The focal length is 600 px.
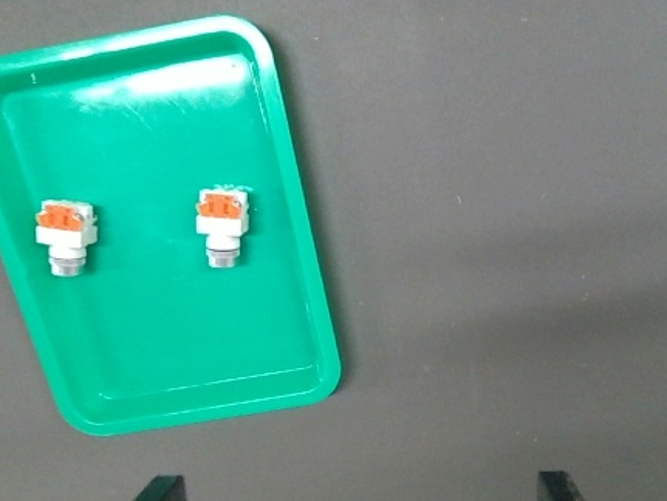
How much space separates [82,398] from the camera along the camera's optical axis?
0.581 metres

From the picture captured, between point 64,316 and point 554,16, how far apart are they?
496mm

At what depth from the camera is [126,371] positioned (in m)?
0.586

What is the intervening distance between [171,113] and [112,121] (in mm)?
51

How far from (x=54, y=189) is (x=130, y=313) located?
125 mm

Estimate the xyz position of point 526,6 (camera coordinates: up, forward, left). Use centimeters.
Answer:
(19.4, 47.4, -15.5)

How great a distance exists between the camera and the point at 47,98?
53.6 cm

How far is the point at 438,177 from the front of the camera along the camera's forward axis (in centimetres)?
51.1

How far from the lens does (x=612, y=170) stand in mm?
492

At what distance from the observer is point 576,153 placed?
19.40 inches

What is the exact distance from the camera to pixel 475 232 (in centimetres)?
51.8

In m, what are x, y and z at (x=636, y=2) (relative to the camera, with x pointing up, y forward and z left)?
(0.198, 0.462, -0.241)

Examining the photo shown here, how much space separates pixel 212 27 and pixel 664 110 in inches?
14.55

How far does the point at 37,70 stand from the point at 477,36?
35.2 cm

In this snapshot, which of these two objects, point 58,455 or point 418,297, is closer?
point 418,297

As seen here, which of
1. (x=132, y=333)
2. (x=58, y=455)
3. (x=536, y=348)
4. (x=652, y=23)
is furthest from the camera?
(x=58, y=455)

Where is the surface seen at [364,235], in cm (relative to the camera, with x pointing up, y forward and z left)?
(1.2, 53.0, -2.8)

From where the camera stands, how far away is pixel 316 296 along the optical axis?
0.527 m

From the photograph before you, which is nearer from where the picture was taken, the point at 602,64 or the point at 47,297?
the point at 602,64

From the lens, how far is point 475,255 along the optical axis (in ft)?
1.711

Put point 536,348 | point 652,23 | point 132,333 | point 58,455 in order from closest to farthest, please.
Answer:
1. point 652,23
2. point 536,348
3. point 132,333
4. point 58,455

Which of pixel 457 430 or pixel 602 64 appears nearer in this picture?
pixel 602 64

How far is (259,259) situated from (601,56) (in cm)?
33.6
